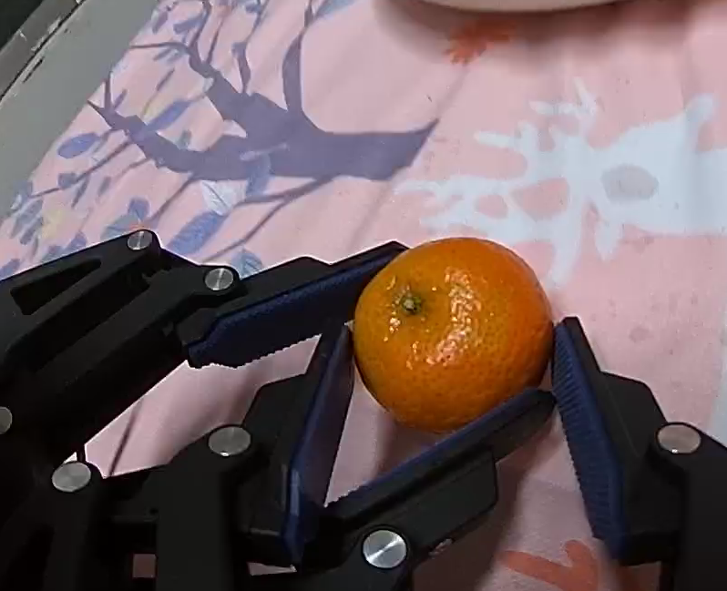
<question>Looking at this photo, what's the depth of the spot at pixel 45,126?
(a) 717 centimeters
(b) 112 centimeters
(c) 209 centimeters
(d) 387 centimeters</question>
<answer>(b)</answer>
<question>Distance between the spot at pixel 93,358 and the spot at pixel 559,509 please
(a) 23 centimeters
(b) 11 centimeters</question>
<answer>(b)</answer>
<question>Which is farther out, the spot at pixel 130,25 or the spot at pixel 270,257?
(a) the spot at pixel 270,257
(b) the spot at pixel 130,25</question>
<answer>(b)</answer>
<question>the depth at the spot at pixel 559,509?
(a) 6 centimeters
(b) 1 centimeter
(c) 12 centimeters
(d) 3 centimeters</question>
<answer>(c)</answer>
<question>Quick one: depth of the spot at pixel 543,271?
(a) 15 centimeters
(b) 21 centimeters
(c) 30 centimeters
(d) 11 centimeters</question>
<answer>(a)</answer>
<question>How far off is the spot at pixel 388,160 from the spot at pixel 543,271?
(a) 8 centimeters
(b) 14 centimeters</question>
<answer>(a)</answer>
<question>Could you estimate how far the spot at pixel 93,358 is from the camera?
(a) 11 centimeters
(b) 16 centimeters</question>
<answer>(a)</answer>
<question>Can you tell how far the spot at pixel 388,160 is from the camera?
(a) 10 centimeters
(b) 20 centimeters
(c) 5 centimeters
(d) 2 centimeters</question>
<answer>(b)</answer>
